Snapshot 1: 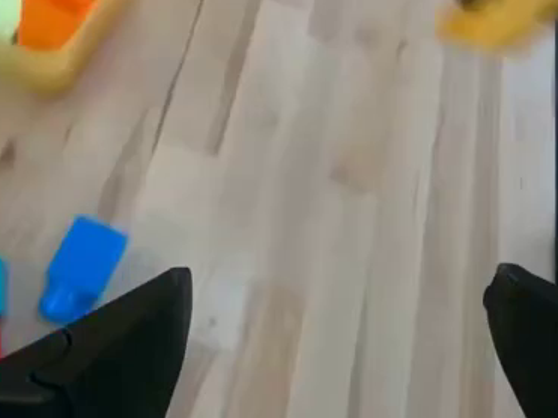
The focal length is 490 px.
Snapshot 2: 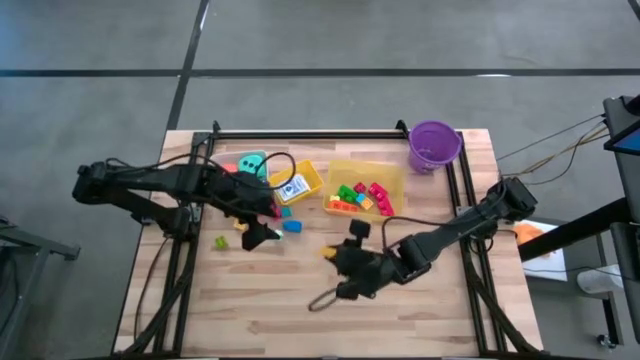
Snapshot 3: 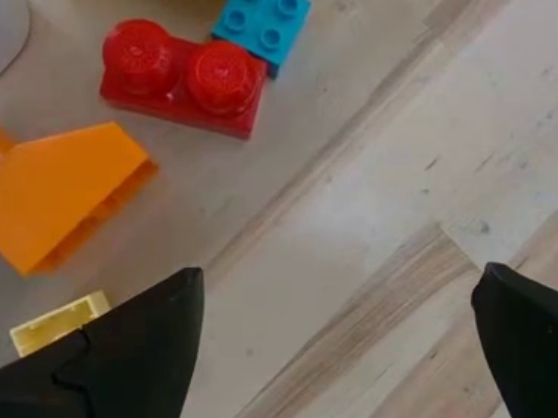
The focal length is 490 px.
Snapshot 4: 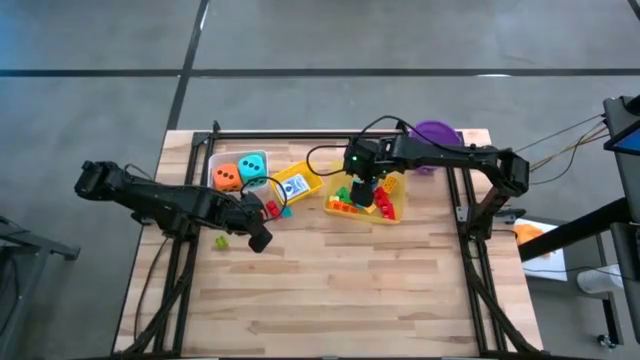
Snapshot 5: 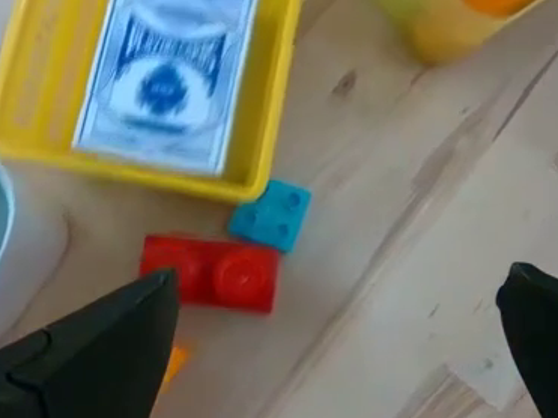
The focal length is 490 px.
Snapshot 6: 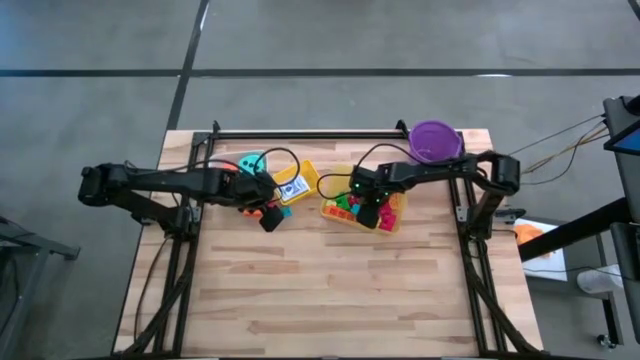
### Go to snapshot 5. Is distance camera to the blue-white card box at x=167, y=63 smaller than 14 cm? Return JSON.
{"value": false}

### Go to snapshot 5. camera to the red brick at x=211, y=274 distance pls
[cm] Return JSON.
{"value_cm": 21.3}

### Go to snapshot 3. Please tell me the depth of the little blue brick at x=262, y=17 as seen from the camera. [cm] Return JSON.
{"value_cm": 20.1}

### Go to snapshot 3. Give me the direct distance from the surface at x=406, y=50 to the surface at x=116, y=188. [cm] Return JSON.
{"value_cm": 14.5}

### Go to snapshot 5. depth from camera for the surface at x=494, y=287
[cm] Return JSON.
{"value_cm": 25.7}

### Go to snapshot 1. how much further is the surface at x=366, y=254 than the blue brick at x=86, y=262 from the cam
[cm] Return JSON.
{"value_cm": 9.5}

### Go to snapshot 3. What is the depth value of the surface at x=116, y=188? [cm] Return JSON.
{"value_cm": 18.6}

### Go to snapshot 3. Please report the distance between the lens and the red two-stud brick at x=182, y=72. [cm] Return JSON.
{"value_cm": 18.6}

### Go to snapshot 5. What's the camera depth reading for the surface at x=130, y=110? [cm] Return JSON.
{"value_cm": 21.3}

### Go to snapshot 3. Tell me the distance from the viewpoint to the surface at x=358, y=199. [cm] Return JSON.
{"value_cm": 22.2}

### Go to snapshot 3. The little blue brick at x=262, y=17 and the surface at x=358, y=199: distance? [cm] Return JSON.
{"value_cm": 8.9}

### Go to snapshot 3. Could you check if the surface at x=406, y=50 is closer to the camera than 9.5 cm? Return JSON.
{"value": false}

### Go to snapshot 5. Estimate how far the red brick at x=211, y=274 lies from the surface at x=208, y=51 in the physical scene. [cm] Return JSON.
{"value_cm": 9.9}

